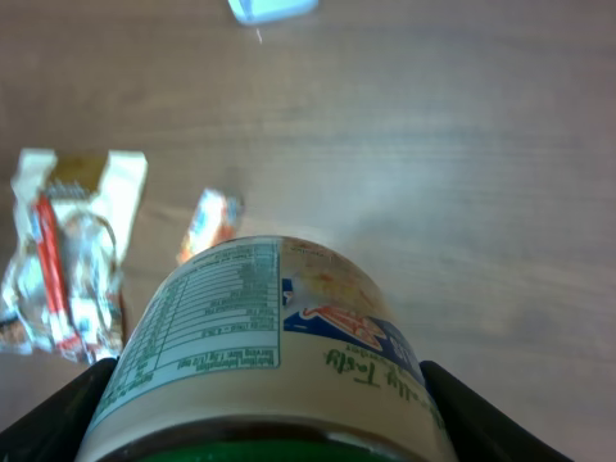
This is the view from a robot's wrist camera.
how far away is the packet at pixel [59, 315] from the camera in this shot
Give it in cm. No need to be exact.
43
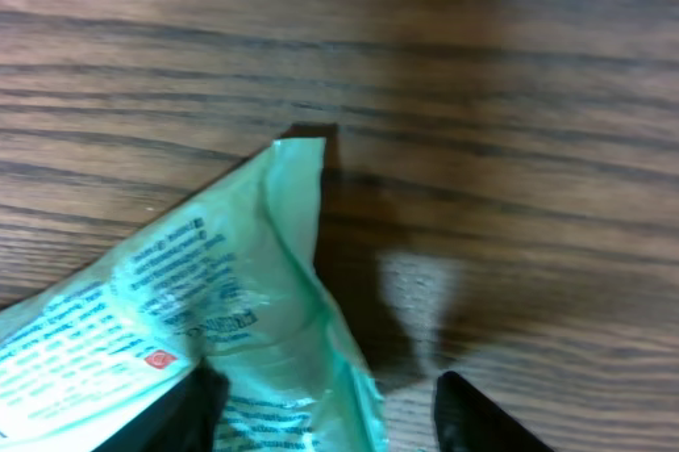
how far away is the teal packet from the camera in this shot
Give it in cm. No need to be exact.
10
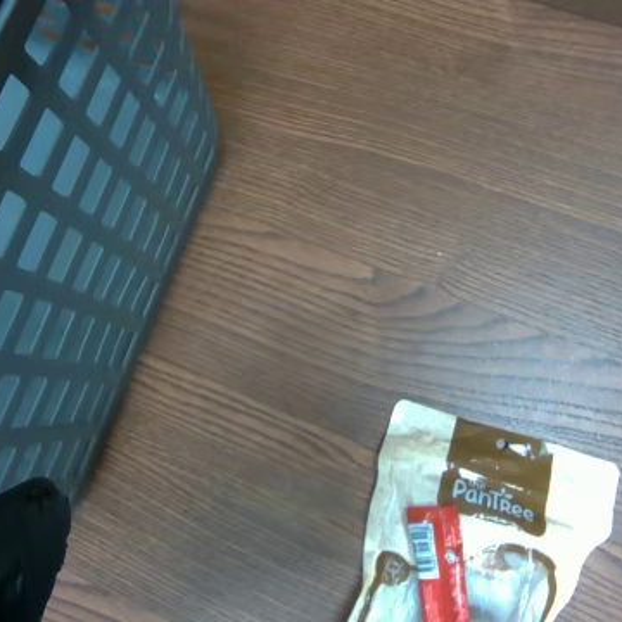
how far away is the barcode from the camera in this shot
Give it in cm. No need to be exact.
36
